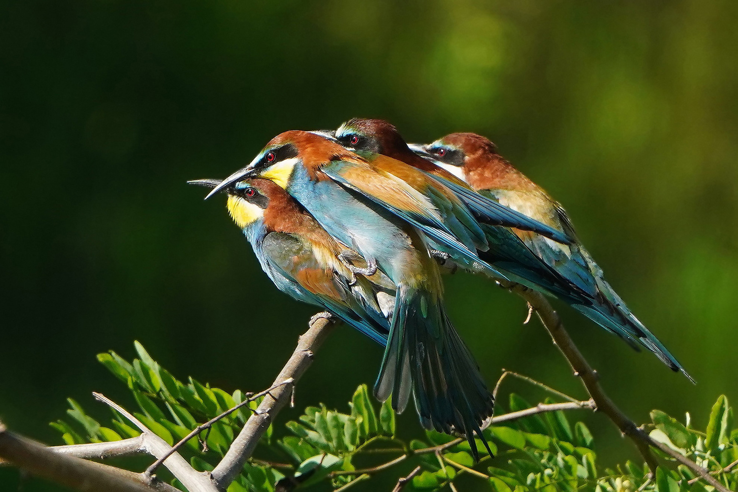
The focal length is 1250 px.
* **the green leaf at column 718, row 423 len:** 3.6 centimetres
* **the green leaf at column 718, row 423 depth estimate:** 82.5 centimetres
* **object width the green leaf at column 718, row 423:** 1.4 centimetres
